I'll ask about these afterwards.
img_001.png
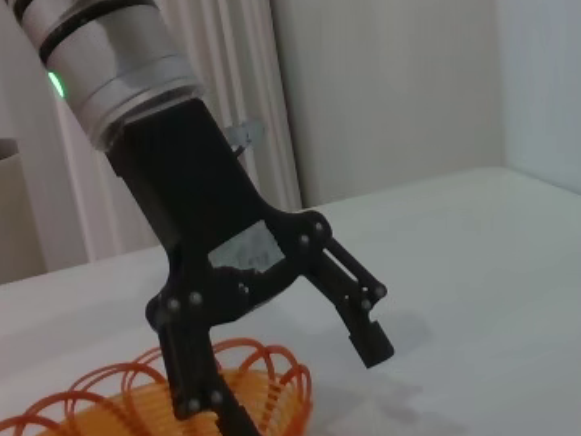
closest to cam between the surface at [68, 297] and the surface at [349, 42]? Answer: surface at [68, 297]
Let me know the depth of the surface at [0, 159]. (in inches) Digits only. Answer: 83.5
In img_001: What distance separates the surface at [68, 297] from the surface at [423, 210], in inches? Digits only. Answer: 10.7
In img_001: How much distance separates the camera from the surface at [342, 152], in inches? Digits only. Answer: 71.5
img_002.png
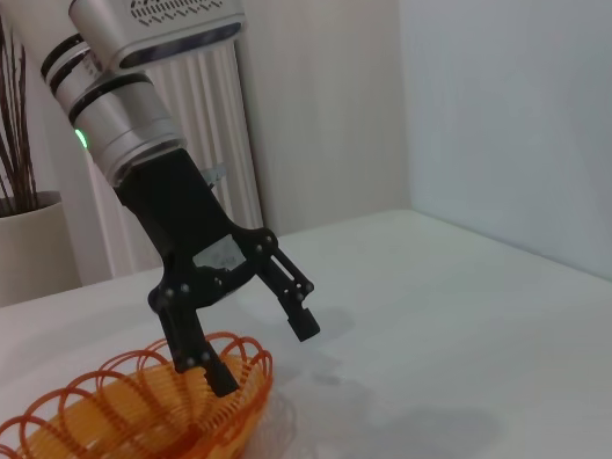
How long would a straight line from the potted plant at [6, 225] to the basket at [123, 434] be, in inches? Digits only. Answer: 66.0
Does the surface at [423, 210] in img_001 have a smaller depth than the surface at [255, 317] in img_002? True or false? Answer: false
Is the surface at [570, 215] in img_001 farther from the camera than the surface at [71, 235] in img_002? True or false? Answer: false
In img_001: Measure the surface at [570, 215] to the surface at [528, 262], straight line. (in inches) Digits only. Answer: 3.7
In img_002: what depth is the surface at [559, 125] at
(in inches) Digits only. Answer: 23.4
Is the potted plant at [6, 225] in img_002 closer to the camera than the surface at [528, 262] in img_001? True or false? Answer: false
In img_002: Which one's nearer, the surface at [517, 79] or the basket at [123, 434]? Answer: basket at [123, 434]
